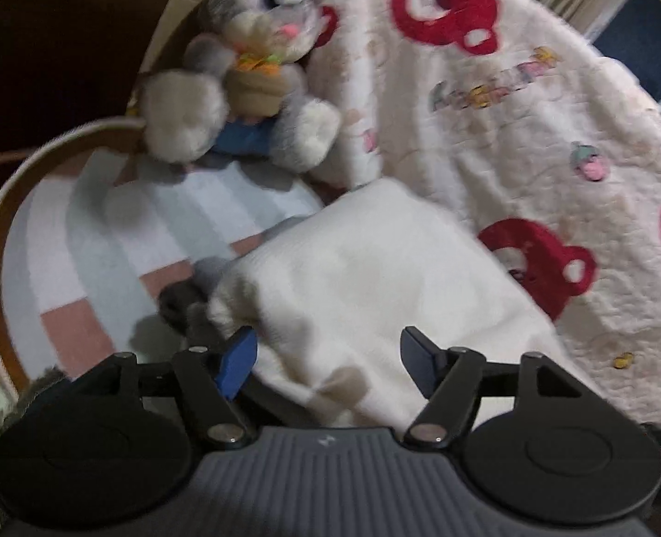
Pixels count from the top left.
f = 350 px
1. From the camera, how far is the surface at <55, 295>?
24.5 cm
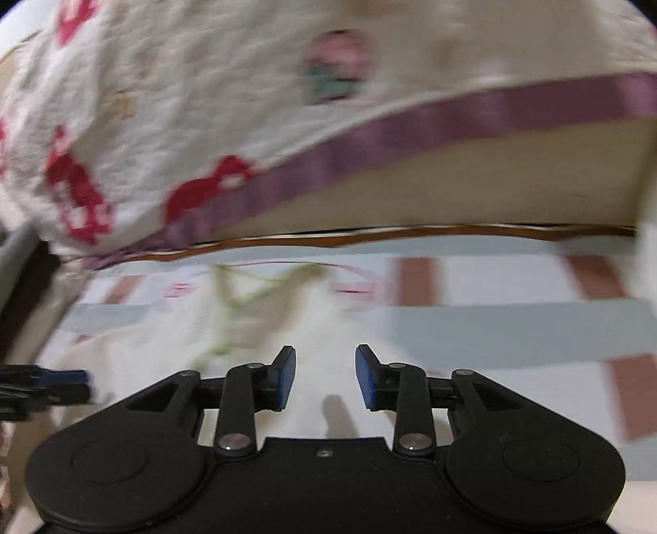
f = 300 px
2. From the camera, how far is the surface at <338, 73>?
24.5 cm
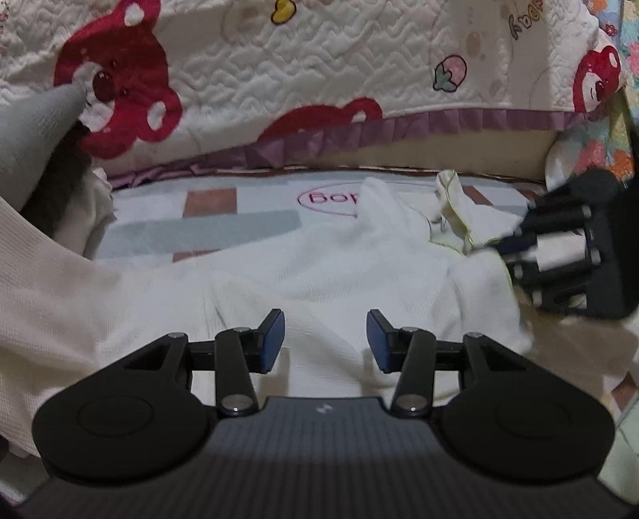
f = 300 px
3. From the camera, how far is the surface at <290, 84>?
37.3 cm
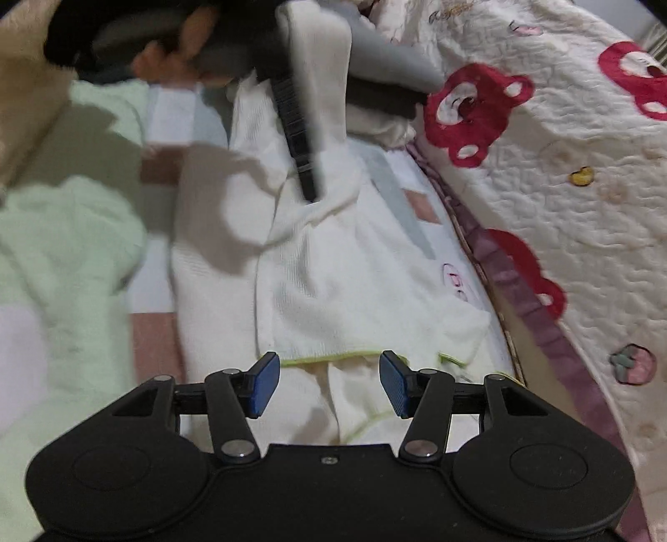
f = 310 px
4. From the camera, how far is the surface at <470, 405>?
8.8 cm
